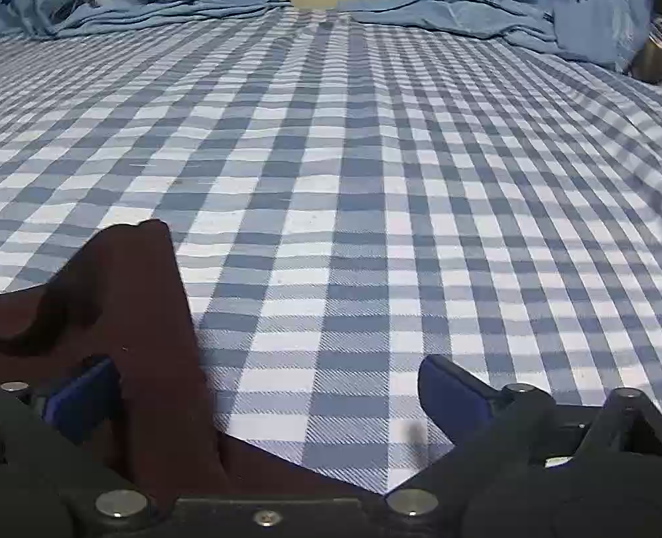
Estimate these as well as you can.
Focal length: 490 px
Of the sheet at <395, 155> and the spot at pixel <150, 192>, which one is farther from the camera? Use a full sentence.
Between the spot at pixel <150, 192> and the sheet at <395, 155>, the greater distance from the camera belongs to the sheet at <395, 155>.
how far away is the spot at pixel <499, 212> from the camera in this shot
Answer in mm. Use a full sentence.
The spot at pixel <499, 212> has a depth from the camera of 334 millimetres.
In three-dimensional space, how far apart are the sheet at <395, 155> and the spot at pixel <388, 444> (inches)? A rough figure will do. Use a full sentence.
The real-world distance between the sheet at <395, 155> and the spot at pixel <388, 444> is approximately 11 inches.
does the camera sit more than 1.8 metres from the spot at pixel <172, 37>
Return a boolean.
False
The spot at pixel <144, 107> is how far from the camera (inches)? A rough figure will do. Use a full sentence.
From where the picture was taken, the spot at pixel <144, 107> is about 19 inches away.
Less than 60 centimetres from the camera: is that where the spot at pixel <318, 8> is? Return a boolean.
False
